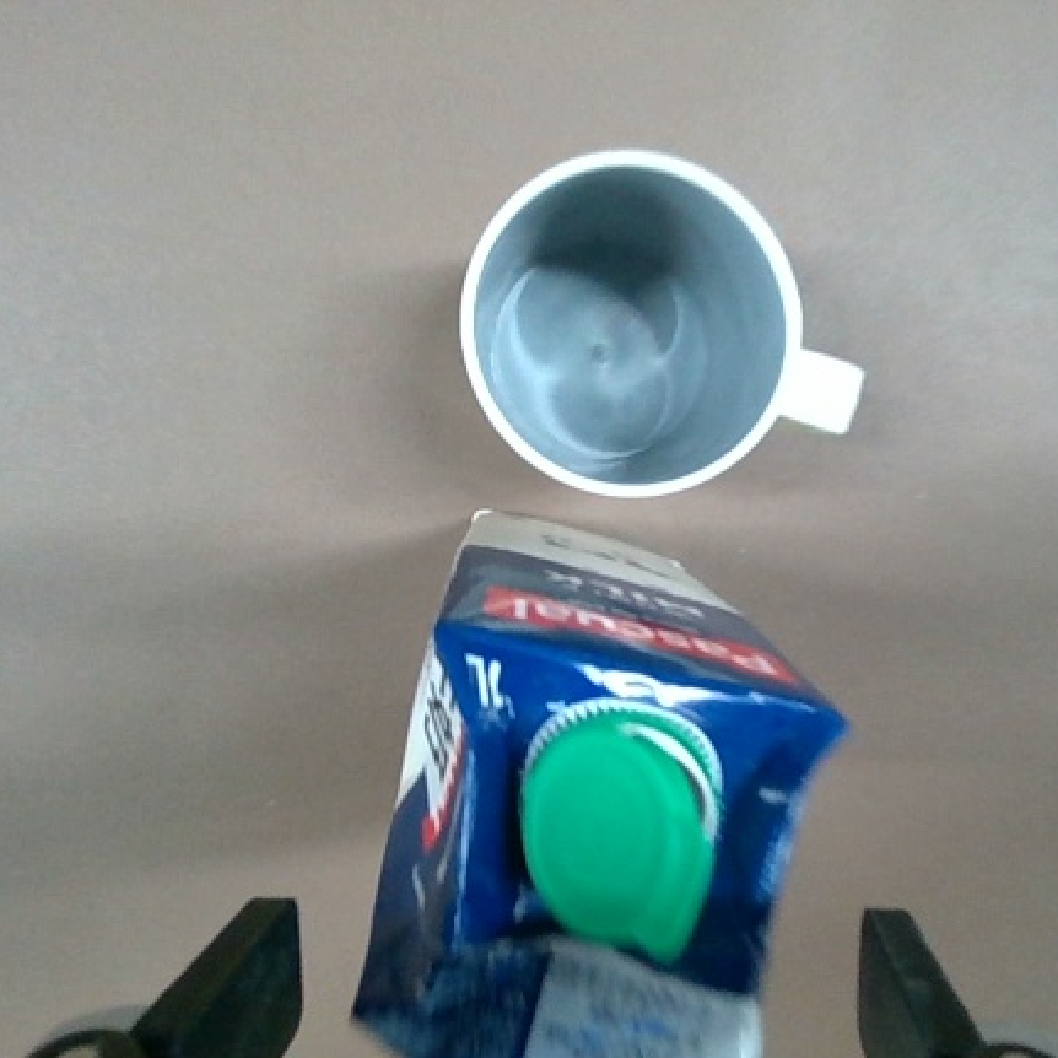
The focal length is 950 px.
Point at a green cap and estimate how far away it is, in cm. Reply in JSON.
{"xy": [619, 799], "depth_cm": 13.6}
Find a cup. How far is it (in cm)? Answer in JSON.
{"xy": [629, 308], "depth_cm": 31.5}
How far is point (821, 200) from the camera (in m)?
0.318
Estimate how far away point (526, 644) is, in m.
0.137
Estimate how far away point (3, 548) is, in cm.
30.8
